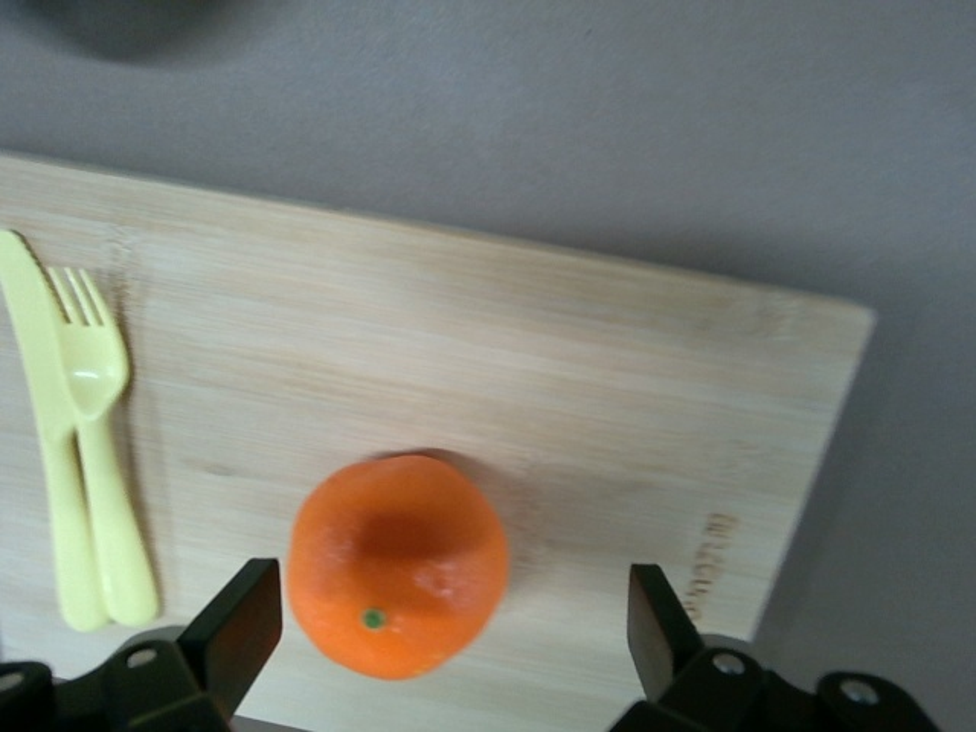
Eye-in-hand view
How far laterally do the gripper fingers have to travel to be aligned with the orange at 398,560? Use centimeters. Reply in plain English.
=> Relative to the jaws, the side-to-side position of the orange at 398,560 is 1.9cm left.
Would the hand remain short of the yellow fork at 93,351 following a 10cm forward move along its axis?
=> no
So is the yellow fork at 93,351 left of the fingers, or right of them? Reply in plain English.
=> The lateral correction needed for the yellow fork at 93,351 is to the left.
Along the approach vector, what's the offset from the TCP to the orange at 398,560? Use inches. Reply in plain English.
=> The axial distance from the jaws to the orange at 398,560 is 0.7in.
